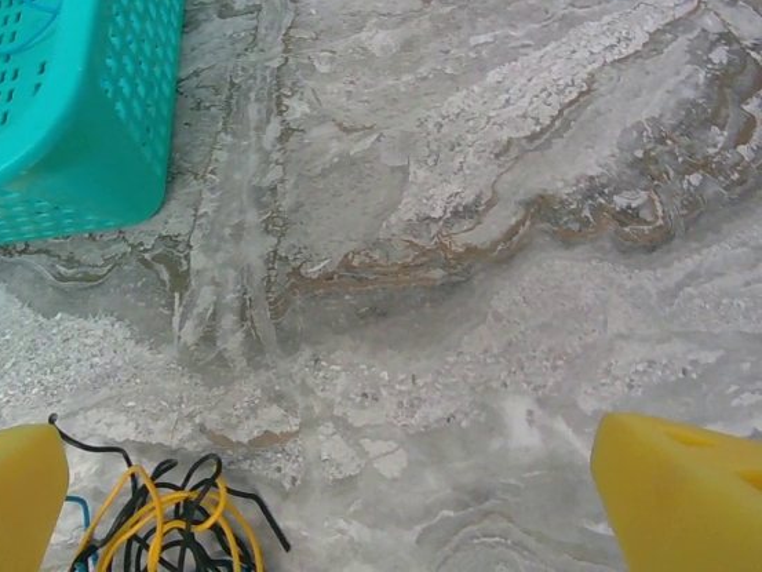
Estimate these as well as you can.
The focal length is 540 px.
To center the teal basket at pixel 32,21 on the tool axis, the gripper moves 6.9 in to the left and 2.2 in up.
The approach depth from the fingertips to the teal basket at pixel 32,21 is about 10.9 in.
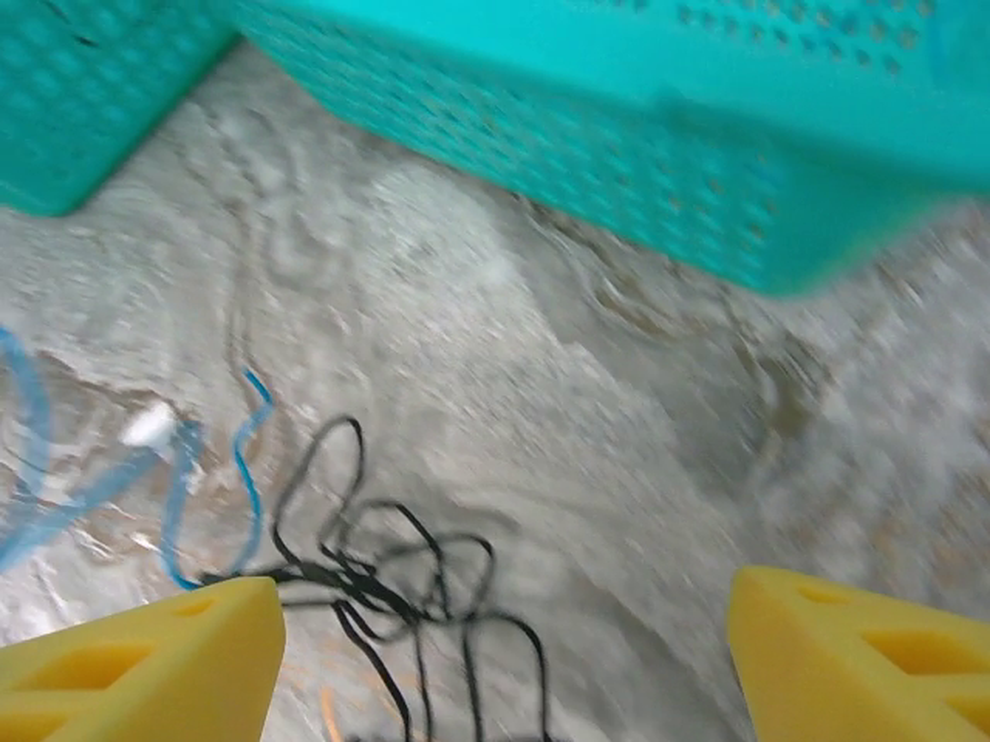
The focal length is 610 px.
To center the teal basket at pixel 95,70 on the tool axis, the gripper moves 5.9 in to the left and 3.1 in up.
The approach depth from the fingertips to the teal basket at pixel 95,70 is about 7.1 in.
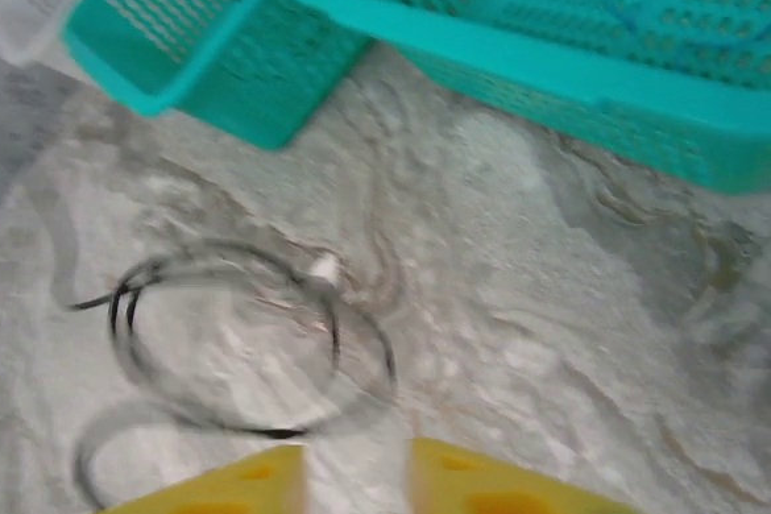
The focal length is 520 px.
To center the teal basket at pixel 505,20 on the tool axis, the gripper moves 3.7 in to the right and 3.0 in up.
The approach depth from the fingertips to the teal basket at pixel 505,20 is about 11.0 in.
